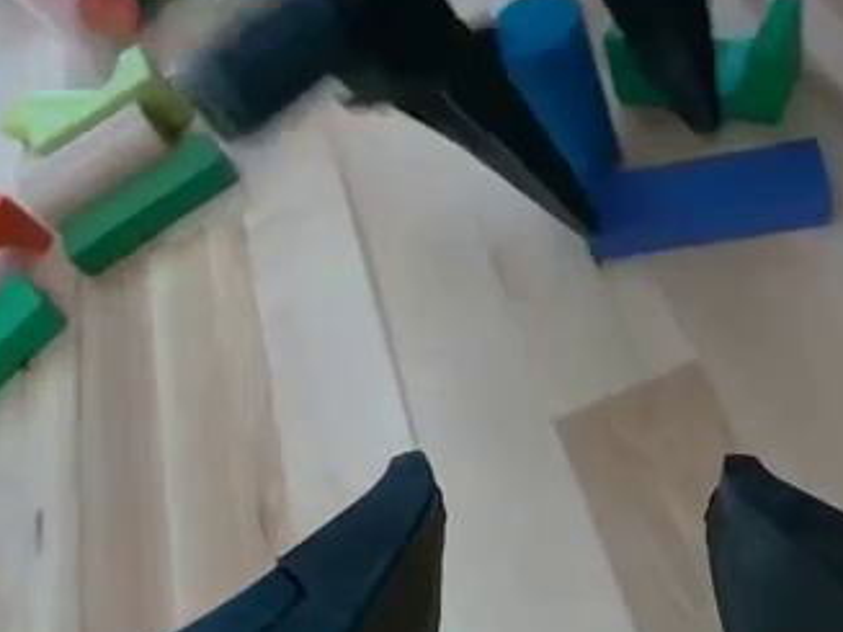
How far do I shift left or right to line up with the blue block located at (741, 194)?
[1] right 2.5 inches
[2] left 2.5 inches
[1] right 2.5 inches
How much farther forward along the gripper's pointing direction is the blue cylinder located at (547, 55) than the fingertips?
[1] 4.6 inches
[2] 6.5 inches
[2] 6.5 inches
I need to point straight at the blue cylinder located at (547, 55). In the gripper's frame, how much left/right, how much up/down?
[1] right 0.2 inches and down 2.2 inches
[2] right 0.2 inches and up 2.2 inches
[2] right 0.2 inches and up 2.2 inches
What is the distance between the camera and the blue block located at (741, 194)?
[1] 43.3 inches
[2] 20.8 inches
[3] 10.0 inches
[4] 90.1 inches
[3] 10.0 inches
